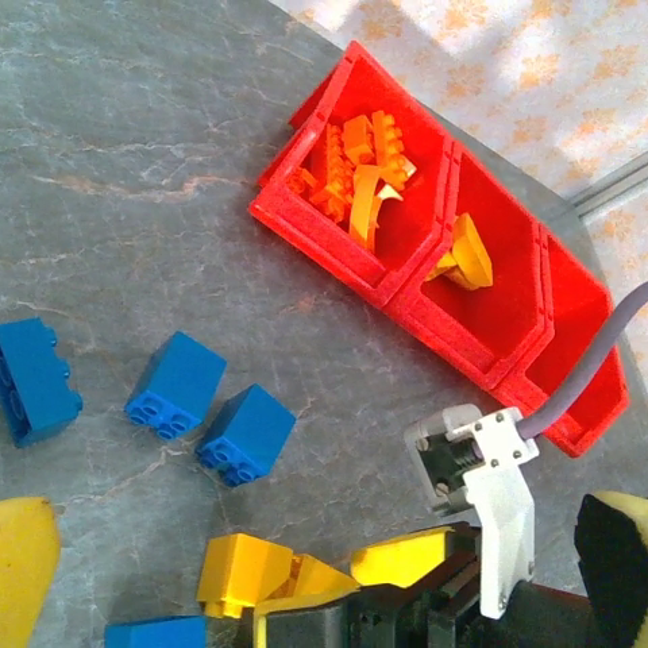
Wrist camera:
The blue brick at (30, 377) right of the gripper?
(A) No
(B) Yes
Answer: A
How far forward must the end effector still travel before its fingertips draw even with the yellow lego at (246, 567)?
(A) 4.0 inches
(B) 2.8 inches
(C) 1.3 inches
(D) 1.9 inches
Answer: A
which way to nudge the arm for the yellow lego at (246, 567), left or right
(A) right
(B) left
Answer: B
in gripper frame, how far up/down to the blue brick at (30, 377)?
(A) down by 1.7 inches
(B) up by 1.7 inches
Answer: A
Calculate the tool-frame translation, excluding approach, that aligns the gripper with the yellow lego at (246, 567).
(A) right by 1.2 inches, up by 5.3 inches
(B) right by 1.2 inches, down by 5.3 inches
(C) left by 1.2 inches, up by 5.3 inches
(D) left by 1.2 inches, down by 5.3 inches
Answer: D
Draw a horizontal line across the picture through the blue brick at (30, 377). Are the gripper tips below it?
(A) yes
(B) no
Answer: A
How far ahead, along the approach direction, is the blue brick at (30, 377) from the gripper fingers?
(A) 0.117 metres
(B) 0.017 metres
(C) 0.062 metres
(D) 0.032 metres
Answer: A
